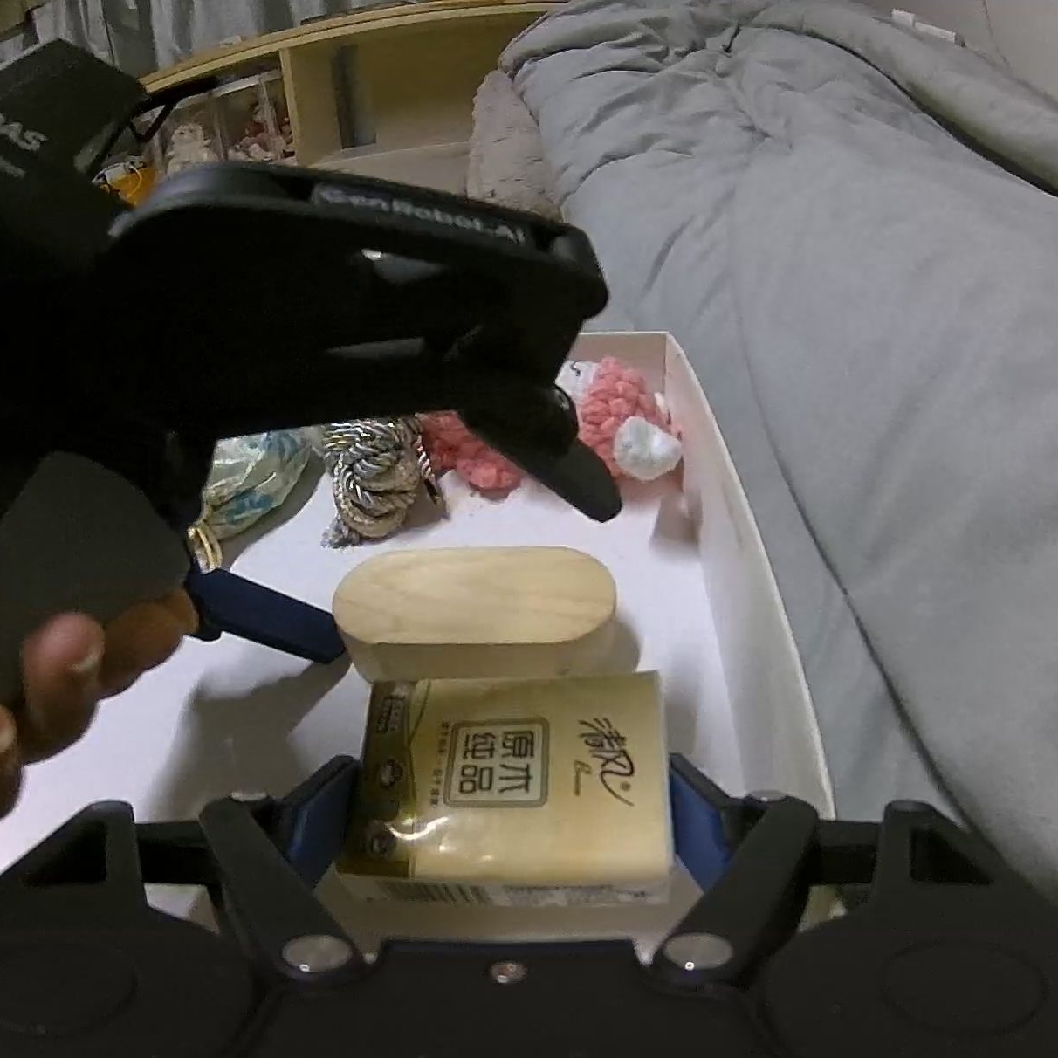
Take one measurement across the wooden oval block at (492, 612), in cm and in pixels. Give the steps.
Physical size ≈ 8.9 cm
Edges: (334, 616), (615, 609)
Size in the image = √((615 - 334)² + (616 - 609)²) = 281 px
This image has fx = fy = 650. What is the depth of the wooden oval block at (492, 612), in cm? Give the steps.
Depth = focal length · physical size / size in the image = 650 · 8.9 / 281 = 20.6 cm
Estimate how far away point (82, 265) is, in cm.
7.3
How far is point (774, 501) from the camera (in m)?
0.20
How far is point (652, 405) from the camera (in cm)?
25.1
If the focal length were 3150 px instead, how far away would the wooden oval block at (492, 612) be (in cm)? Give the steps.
Depth = focal length · physical size / size in the image = 3150 · 8.9 / 281 = 99.8 cm
